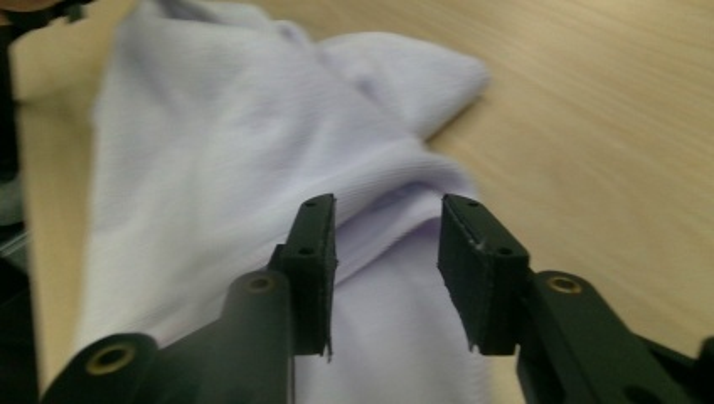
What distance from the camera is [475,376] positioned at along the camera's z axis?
137 millimetres

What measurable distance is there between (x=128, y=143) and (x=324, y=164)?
5.57 inches

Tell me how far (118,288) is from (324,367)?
0.374ft

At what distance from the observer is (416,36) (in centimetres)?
26.4

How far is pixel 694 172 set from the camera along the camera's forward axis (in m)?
0.165

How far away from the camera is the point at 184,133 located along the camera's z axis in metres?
0.229

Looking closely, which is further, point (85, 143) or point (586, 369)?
point (85, 143)

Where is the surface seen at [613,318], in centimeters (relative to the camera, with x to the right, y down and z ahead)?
(4.2, 1.9, 5.9)

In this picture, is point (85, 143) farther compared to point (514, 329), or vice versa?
point (85, 143)

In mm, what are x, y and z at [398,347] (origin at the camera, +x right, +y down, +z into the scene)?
(17, 59, 147)

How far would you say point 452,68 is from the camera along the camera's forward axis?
0.215 metres

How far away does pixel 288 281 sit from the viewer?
70mm

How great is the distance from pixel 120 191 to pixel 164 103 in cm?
6.6

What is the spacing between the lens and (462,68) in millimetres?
214

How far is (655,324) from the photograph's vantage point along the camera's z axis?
5.27 inches

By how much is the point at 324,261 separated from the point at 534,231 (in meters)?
0.125

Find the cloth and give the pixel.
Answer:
(209, 127)
